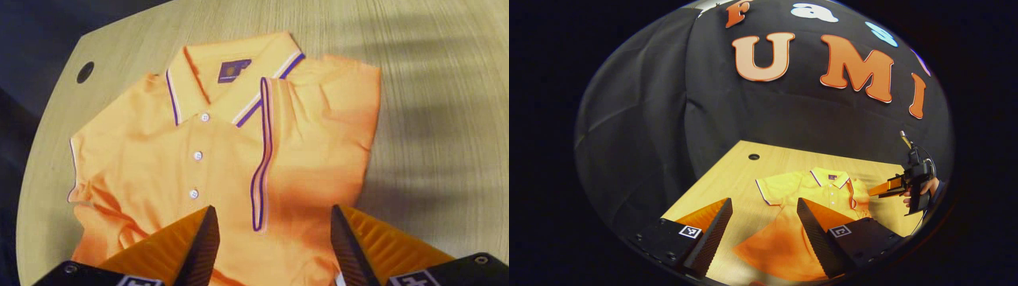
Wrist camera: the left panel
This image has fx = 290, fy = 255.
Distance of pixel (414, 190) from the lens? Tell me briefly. Estimated at 19.3 cm.
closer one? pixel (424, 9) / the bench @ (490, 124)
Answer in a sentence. It looks like the bench @ (490, 124) is nearer.
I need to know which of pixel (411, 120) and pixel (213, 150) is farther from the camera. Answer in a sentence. That would be pixel (213, 150).
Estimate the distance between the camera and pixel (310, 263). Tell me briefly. 19.8 cm.
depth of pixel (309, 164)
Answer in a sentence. It's roughly 22.2 cm from the lens.
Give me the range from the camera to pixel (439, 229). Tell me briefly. Roughly 17.4 cm from the viewpoint.
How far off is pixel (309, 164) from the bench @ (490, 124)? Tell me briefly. 16.2 cm
